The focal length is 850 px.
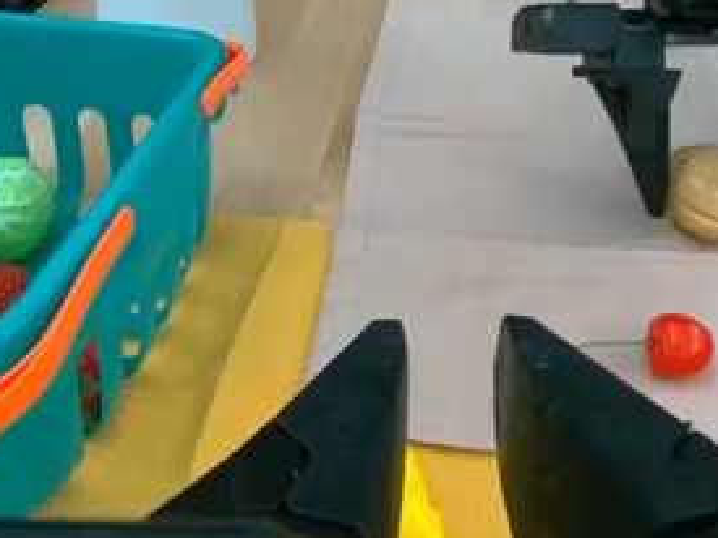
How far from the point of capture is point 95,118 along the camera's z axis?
0.409 m

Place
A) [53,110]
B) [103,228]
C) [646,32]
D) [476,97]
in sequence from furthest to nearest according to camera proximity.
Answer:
[476,97], [53,110], [646,32], [103,228]

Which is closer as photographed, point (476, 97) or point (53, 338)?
point (53, 338)

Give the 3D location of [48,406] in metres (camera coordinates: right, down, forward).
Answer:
(-0.087, 0.038, 0.241)

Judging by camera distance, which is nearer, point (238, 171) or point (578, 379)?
point (578, 379)

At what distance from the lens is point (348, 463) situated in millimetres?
67

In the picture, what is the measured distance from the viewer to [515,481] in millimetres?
91

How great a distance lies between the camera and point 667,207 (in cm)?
40.0

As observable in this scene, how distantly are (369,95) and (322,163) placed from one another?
0.255 feet

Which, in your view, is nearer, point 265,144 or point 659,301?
point 659,301

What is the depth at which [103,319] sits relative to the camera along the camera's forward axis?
25.7 centimetres

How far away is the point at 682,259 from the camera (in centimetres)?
38.1

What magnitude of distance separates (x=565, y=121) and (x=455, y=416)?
238mm

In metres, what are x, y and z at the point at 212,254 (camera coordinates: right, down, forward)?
(-0.065, -0.007, 0.381)

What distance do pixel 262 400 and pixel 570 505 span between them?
247mm

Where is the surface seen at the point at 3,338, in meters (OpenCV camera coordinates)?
(-0.085, 0.016, 0.204)

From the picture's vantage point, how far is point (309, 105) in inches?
19.51

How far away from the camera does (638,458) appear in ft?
0.223

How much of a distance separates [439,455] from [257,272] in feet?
0.401

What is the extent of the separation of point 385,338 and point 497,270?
0.283 metres

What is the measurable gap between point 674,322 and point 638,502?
0.912 feet

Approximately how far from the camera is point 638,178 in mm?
389

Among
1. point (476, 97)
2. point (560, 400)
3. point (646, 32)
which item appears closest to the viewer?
point (560, 400)
